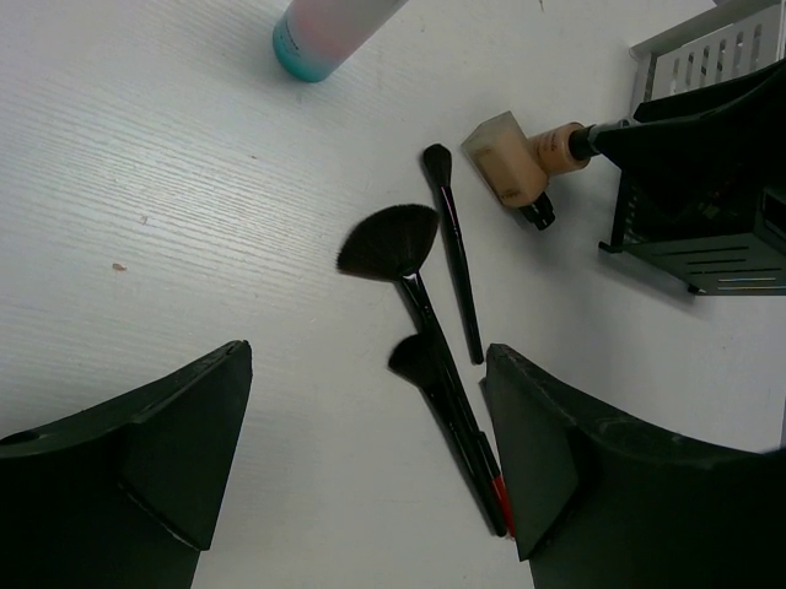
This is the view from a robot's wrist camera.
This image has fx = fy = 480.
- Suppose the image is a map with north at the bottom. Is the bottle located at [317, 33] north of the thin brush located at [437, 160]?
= no
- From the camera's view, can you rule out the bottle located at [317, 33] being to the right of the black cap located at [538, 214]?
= yes
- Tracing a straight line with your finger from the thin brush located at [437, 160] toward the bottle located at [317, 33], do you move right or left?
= left
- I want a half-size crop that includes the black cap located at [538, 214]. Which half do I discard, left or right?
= left
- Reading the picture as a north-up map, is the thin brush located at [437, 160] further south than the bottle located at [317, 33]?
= yes
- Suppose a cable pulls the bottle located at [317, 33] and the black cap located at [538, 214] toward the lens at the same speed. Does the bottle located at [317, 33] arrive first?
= yes
